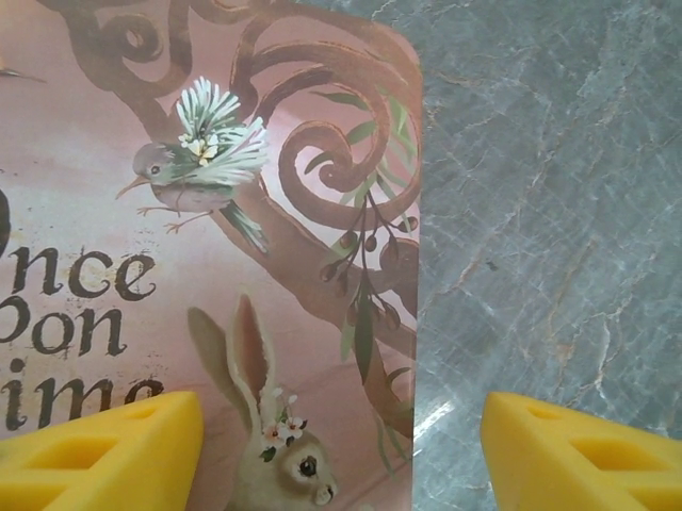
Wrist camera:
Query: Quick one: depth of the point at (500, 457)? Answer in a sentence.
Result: The camera sees the point at (500, 457) at a depth of 8.5cm.
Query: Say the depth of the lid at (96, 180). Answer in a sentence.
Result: Looking through the camera, the lid at (96, 180) is about 9.5cm away.
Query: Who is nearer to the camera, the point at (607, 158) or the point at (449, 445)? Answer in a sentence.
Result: Of the point at (607, 158) and the point at (449, 445), the shallower in depth is the point at (449, 445).
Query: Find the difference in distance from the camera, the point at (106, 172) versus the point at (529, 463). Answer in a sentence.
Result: Measured from the camera, the point at (106, 172) sits behind the point at (529, 463) by 2.3cm.
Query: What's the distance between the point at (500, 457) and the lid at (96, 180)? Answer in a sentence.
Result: The distance from the point at (500, 457) to the lid at (96, 180) is 10.6cm.
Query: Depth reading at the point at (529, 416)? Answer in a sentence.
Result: The point at (529, 416) is at a depth of 7.7cm.
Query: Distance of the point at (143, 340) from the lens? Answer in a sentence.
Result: The camera sees the point at (143, 340) at a depth of 9.4cm.
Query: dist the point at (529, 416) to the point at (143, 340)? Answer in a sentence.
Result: The point at (529, 416) and the point at (143, 340) sit about 8.2cm from each other.
